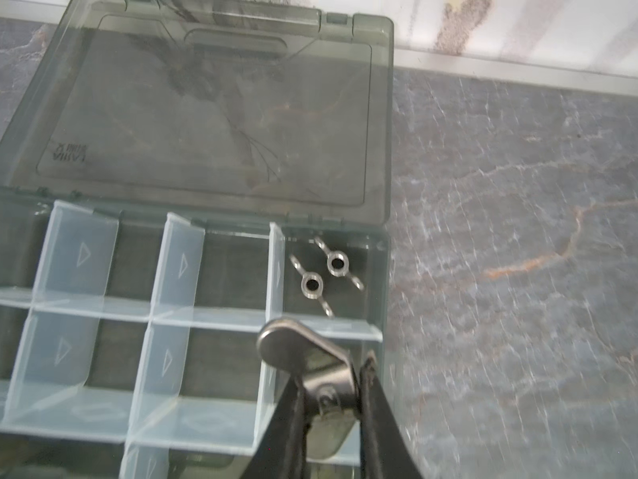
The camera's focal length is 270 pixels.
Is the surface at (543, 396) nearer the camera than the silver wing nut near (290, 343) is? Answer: No.
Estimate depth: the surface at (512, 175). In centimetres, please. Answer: 24.1 centimetres.
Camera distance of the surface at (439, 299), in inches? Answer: 8.9 inches.
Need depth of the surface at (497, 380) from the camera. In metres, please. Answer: 0.220 metres.
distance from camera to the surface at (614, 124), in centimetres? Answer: 24.7 centimetres.
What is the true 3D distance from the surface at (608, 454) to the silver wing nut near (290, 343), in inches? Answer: 11.9 inches.
